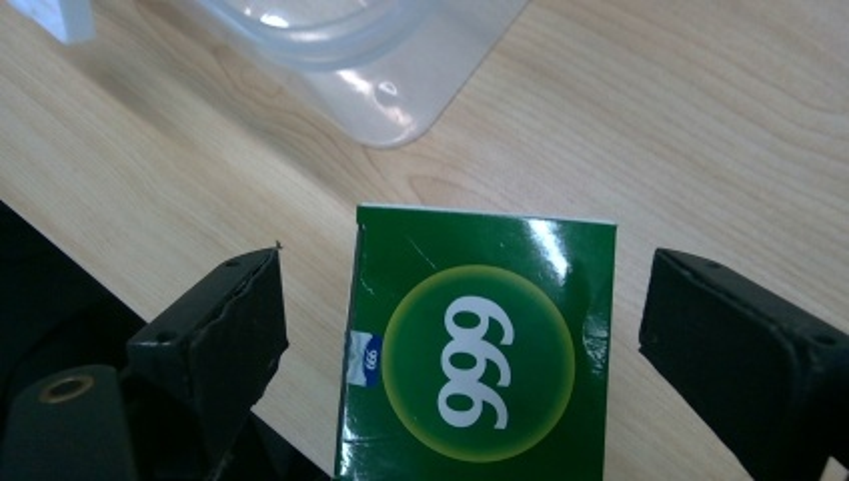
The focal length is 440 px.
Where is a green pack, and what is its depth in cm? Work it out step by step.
Pixel: (475, 375)
Edges: (349, 341), (607, 358)
Size in the image = √((607 − 349)² + (358 − 341)²) = 259 px
Real size ≈ 7.1 cm
Depth = focal length × real size / size in the image = 440 × 7.1 / 259 = 12.1 cm
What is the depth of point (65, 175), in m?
0.227
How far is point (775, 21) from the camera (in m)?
0.197
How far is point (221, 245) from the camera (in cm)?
21.4
